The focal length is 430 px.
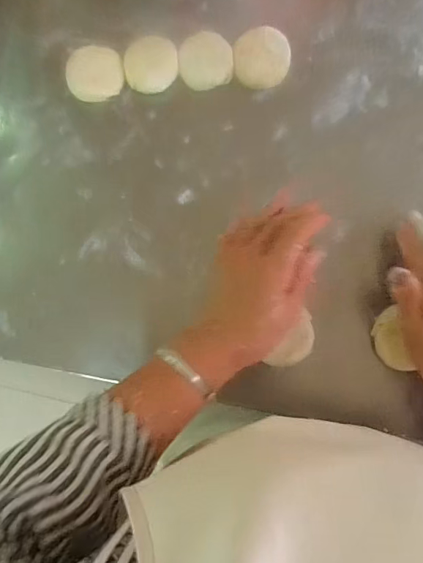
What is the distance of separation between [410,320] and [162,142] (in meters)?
0.301

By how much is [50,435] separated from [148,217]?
0.765 ft

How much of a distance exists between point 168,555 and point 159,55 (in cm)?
44.7

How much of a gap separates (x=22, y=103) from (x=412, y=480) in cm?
50.1

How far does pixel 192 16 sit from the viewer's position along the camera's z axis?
1.507 ft

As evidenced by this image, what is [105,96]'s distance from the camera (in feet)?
1.511

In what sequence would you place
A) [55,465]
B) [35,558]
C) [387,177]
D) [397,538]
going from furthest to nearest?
[387,177] > [55,465] > [35,558] > [397,538]

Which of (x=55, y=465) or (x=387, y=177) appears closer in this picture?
(x=55, y=465)

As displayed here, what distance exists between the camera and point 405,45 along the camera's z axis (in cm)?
44.9

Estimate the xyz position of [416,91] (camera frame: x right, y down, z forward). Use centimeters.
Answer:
(21.1, -19.6, 44.7)

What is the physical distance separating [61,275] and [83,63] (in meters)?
0.224

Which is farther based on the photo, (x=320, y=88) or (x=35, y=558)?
(x=320, y=88)

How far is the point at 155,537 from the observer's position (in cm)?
20.7

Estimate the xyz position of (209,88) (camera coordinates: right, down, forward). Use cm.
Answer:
(-0.2, -20.2, 45.2)

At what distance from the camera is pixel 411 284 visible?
14.17 inches

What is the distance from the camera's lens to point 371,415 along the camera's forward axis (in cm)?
42.5

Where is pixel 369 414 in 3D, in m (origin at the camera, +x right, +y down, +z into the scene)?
(0.155, 0.131, 0.425)

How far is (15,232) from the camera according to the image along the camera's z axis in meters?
0.462

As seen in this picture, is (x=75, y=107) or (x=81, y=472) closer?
(x=81, y=472)

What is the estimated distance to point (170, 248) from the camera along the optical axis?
447mm

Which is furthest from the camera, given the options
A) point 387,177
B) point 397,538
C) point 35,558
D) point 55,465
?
point 387,177

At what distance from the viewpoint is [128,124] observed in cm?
46.3

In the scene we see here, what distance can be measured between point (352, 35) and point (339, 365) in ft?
1.125
